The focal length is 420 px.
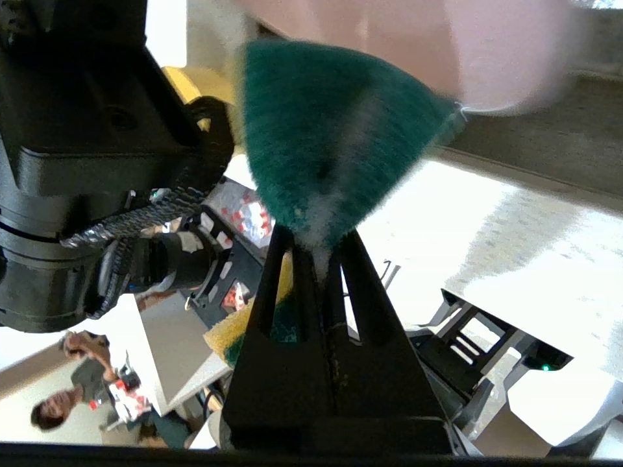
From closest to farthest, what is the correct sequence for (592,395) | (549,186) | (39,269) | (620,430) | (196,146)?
1. (196,146)
2. (39,269)
3. (549,186)
4. (592,395)
5. (620,430)

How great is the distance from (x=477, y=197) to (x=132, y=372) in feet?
5.542

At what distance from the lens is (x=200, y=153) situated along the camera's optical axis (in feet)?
0.405

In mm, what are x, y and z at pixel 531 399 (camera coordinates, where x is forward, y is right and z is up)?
(1059, 530, -405)

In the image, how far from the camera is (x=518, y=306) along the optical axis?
0.927ft

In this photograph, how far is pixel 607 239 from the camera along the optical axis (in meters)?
0.228

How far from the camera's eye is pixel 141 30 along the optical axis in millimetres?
128

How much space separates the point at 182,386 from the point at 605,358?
4.975 ft

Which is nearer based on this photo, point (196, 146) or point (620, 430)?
point (196, 146)

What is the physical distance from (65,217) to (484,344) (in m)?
0.952

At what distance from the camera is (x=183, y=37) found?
43.6cm

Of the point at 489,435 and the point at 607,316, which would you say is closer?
the point at 607,316

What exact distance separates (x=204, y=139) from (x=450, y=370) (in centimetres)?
85.6

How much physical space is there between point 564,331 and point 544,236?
6.4 cm

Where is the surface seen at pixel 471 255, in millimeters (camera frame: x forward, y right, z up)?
(291, 106, -15)

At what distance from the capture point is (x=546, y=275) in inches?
10.25

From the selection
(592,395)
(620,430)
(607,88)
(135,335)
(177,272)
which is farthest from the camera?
(135,335)

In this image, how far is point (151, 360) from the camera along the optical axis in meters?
1.471

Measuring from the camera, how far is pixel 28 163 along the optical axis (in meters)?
0.095

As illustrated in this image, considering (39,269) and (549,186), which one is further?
(549,186)

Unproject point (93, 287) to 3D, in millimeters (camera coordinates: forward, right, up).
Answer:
(193, -106, -26)

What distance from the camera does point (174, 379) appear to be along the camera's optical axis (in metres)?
1.515

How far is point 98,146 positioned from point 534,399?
1195 mm
